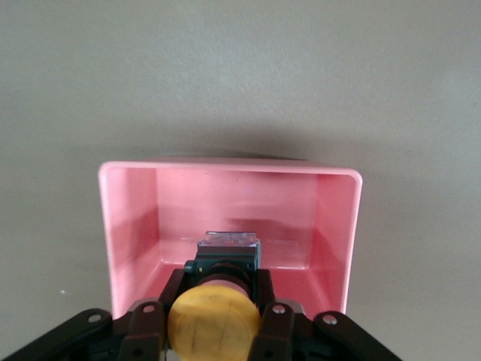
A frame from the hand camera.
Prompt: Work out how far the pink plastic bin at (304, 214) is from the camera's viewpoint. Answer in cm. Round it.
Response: 23

